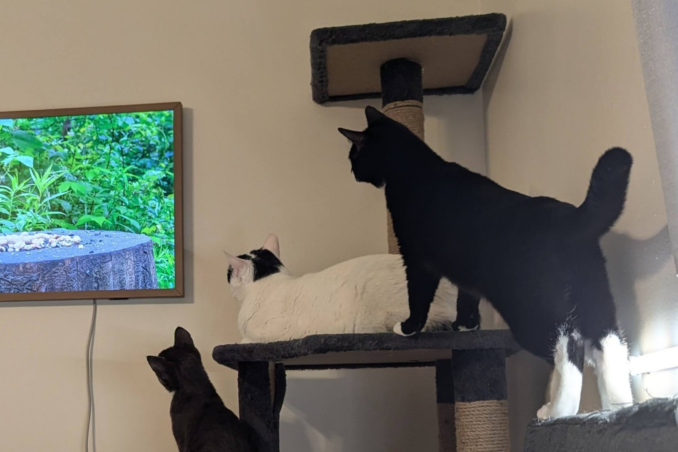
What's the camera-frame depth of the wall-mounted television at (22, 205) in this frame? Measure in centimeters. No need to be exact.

About 284 centimeters

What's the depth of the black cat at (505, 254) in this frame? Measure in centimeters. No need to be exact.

About 196 centimeters

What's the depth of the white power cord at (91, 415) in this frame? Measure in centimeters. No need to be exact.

About 275 centimeters

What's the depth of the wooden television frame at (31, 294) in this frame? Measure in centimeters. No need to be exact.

About 279 centimeters

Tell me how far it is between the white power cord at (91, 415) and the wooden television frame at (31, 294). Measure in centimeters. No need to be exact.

About 31 centimeters

